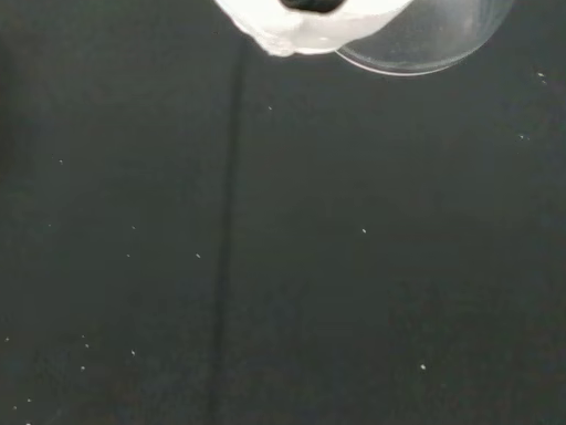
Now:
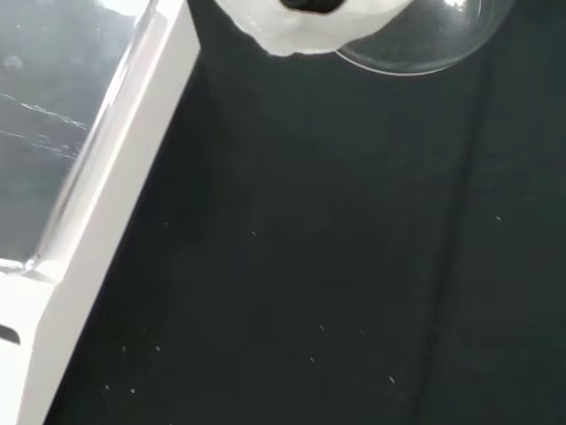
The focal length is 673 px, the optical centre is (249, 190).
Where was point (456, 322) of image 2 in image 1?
[241, 198]
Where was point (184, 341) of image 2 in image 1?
[6, 262]
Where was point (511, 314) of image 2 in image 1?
[285, 183]
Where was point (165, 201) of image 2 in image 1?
out of view
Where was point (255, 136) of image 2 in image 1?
[48, 76]
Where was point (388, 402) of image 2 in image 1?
[193, 273]
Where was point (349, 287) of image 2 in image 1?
[149, 187]
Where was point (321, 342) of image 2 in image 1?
[130, 237]
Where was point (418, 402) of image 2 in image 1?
[218, 267]
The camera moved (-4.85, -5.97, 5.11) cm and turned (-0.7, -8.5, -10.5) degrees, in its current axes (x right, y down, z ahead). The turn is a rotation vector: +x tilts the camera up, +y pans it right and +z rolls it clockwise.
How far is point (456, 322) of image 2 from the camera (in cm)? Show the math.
Match in image 1: (241, 198)
Lens distortion: small
Without the rotation = (241, 198) rotated by (0.7, 8.5, 10.5) degrees = (340, 197)
Shift in y = 197 - 322 = -125 px
Pixels from centre = 197 - 190 = 7 px
Depth = (focal length × move down - pixels from centre × move ahead) / shift = (673 × (-5.97) - 7 × 5.11) / (-125) = (-4017.81 - 35.77) / (-125) = -4053.58 / (-125) = 32.4 cm
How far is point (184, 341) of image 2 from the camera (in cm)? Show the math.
Match in image 1: (6, 262)
Lens distortion: small
Without the rotation = (6, 262) rotated by (0.7, 8.5, 10.5) degrees = (106, 216)
Shift in y = 216 - 341 = -125 px
Pixels from centre = 216 - 190 = 26 px
Depth = (focal length × move down - pixels from centre × move ahead) / shift = (673 × (-5.97) - 26 × 5.11) / (-125) = (-4017.81 - 132.86) / (-125) = -4150.67 / (-125) = 33.2 cm
